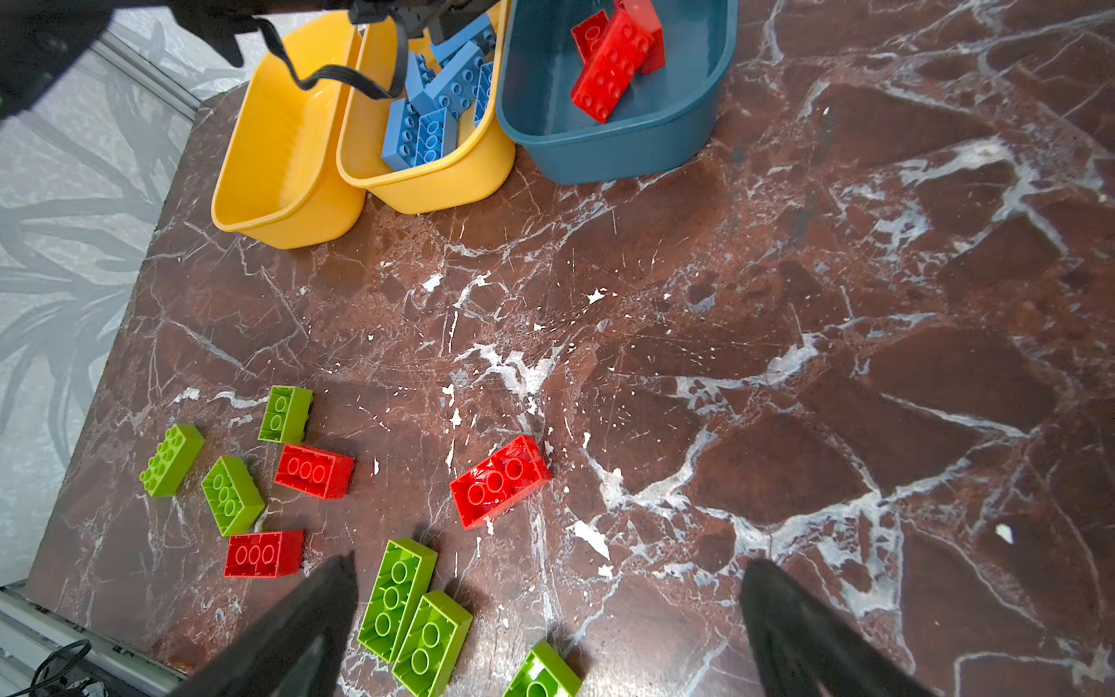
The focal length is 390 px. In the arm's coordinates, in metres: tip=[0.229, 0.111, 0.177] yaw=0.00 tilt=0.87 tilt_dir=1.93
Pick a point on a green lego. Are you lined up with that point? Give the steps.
Green lego: at (404, 577)
Going straight down, the gripper lands at: (645, 525)
Gap right in the picture ≈ -0.169 m
Gap up in the picture ≈ -0.033 m
Picture right, in the arm's axes = (cos(yaw), sin(yaw)) = (cos(0.00), sin(0.00)) = (1.000, 0.000)
Picture up, in the arm's axes = (-sin(yaw), cos(yaw)) = (0.000, 1.000)
Move = gap right * picture right + gap up * picture up = -0.169 * (1.000, 0.000) + (-0.033) * (0.000, 1.000) = (-0.169, -0.033) m
Target = tip + move = (0.229, 0.111) + (-0.169, -0.033) = (0.060, 0.078) m
Distance to move = sqrt((-0.169)^2 + (-0.033)^2) = 0.172 m
Lined up (within 0.02 m)? 0.172 >= 0.02, so no
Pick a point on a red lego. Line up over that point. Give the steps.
Red lego: at (513, 473)
Going straight down, the gripper lands at: (645, 525)
Gap right in the picture ≈ -0.081 m
Gap up in the picture ≈ 0.031 m
Picture right, in the arm's axes = (cos(yaw), sin(yaw)) = (cos(0.00), sin(0.00)) = (1.000, 0.000)
Picture up, in the arm's axes = (-sin(yaw), cos(yaw)) = (0.000, 1.000)
Move = gap right * picture right + gap up * picture up = -0.081 * (1.000, 0.000) + 0.031 * (0.000, 1.000) = (-0.081, 0.031) m
Target = tip + move = (0.229, 0.111) + (-0.081, 0.031) = (0.148, 0.142) m
Distance to move = sqrt((-0.081)^2 + 0.031^2) = 0.087 m
Already lined up (within 0.02 m)? 0.087 >= 0.02, so no
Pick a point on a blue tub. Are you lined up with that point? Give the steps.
Blue tub: at (656, 132)
Going straight down, the gripper lands at: (645, 525)
Gap right in the picture ≈ 0.036 m
Gap up in the picture ≈ 0.224 m
Picture right, in the arm's axes = (cos(yaw), sin(yaw)) = (cos(0.00), sin(0.00)) = (1.000, 0.000)
Picture up, in the arm's axes = (-sin(yaw), cos(yaw)) = (0.000, 1.000)
Move = gap right * picture right + gap up * picture up = 0.036 * (1.000, 0.000) + 0.224 * (0.000, 1.000) = (0.036, 0.224) m
Target = tip + move = (0.229, 0.111) + (0.036, 0.224) = (0.265, 0.335) m
Distance to move = sqrt(0.036^2 + 0.224^2) = 0.227 m
Lined up (within 0.02 m)? 0.227 >= 0.02, so no
